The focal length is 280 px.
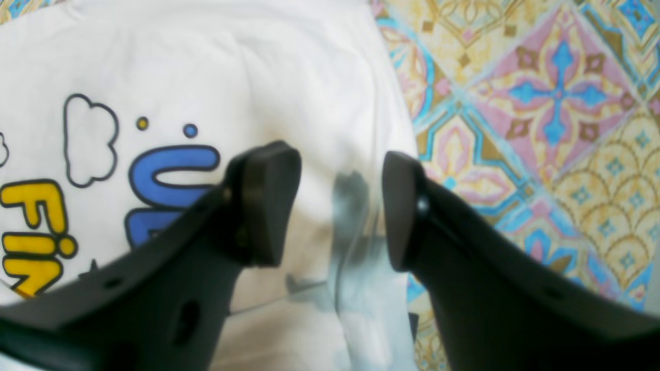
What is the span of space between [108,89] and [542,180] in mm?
317

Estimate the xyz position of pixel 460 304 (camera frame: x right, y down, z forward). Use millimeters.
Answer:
(33, 30, 72)

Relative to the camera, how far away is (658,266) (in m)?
0.186

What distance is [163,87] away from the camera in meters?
0.205

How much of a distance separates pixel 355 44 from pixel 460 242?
167 millimetres

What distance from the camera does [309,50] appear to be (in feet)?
0.642

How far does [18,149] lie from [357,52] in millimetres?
272

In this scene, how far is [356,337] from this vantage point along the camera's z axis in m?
0.199

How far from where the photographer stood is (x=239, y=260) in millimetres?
93

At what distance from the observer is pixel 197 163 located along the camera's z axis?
0.202 m

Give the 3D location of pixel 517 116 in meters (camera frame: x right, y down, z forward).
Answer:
(0.125, -0.046, 0.188)

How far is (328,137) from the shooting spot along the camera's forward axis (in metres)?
0.198

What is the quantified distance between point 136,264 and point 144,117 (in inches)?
7.23

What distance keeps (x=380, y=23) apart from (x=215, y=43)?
0.117 meters

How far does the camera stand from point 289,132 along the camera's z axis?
0.198 m

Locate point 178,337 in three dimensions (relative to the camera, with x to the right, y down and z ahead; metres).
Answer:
(-0.035, 0.035, 0.065)

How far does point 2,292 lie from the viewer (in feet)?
0.732

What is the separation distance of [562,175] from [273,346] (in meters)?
0.235
